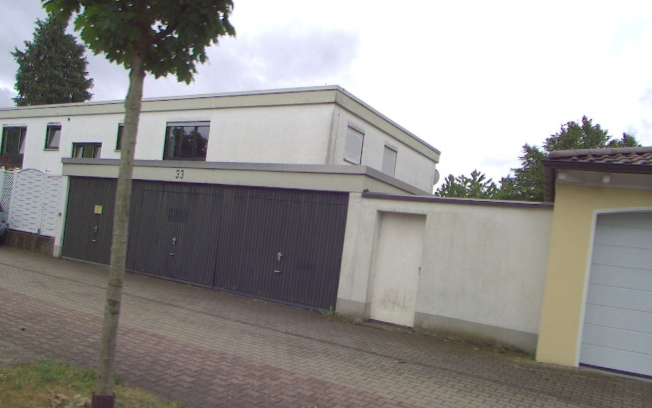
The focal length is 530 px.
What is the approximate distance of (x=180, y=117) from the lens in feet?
71.8

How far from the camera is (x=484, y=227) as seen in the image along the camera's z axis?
8945 millimetres

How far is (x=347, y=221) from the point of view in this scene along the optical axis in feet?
33.5

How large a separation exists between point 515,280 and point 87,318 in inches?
256

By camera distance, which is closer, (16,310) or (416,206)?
(16,310)

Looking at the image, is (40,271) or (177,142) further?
(177,142)

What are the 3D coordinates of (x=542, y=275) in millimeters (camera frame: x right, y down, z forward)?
(3381, 1082, 8401)

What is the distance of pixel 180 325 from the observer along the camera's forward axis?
7383 mm

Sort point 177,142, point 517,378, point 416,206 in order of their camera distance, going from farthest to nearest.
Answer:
1. point 177,142
2. point 416,206
3. point 517,378

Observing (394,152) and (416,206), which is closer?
(416,206)

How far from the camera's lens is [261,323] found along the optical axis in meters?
8.40

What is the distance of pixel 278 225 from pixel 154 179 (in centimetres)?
399

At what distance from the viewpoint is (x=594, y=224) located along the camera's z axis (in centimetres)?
761

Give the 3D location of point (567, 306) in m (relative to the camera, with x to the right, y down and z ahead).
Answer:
(3.41, 1.40, 7.58)

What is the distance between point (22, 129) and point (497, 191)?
30.7m

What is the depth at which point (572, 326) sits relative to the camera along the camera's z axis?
24.7ft

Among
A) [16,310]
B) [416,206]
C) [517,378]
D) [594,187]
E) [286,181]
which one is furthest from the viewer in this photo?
[286,181]

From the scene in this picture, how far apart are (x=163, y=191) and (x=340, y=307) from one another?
5.67 m

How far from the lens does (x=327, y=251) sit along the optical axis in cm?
1046

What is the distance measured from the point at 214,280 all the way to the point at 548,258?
7015 mm

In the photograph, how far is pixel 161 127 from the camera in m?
22.4

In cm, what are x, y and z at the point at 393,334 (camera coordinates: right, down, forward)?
(113, 210, 881)

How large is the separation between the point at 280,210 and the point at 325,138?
7.30m
